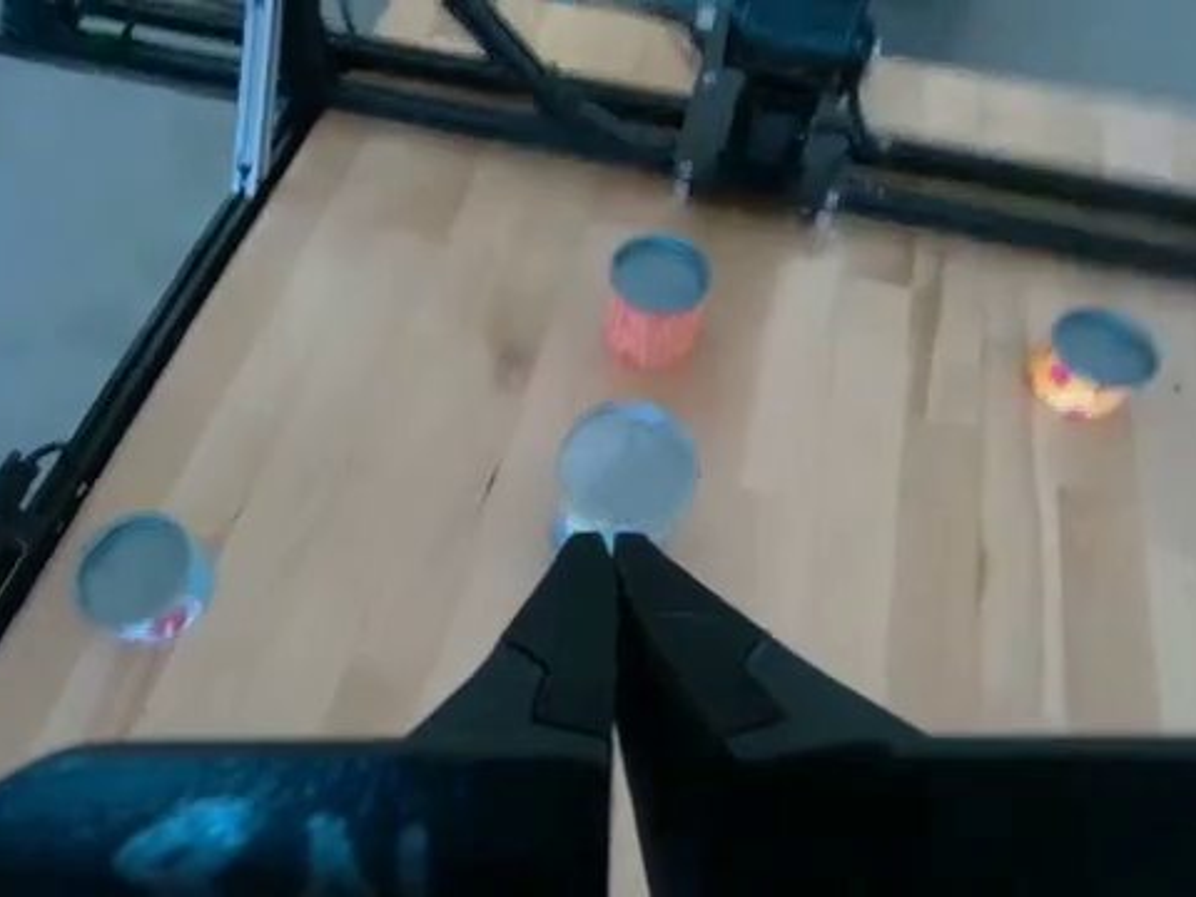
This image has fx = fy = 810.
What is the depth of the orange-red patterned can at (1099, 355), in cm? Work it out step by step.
Physical span ≈ 7.4 cm
Endpoints: (1061, 412), (1126, 318)
Apparent span = √((1126 - 1061)² + (412 - 318)²) = 114 px
Depth = focal length × physical span / apparent span = 810 × 7.4 / 114 = 52.6 cm
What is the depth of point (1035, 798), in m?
0.034
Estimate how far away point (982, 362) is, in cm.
53.7
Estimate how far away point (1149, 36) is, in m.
1.166
